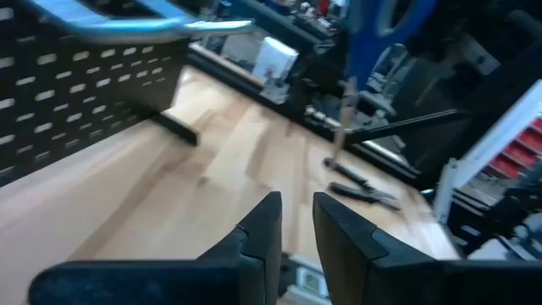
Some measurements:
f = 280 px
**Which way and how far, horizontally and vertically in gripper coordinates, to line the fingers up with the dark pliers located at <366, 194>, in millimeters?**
Right 152 millimeters / down 174 millimeters.

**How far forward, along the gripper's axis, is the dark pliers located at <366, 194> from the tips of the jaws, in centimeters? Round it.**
33 centimeters.

